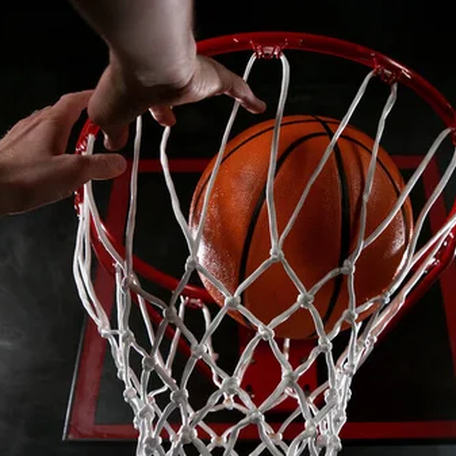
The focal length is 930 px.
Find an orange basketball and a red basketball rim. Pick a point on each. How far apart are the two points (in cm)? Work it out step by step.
Orange basketball: pixel (311, 223), depth ~ 99.1 cm
Red basketball rim: pixel (341, 52), depth ~ 106.8 cm
Gap in the image plane ~ 20.0 cm
Depth gap = 106.8 - 99.1 = 7.7 cm
Total distance = sqrt(gap in the image plane**2 + depth gap**2) = sqrt(20.0**2 + 7.7**2) = 21.4 cm
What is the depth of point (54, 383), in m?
1.417
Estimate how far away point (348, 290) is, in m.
1.009
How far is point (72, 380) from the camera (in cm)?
140.8
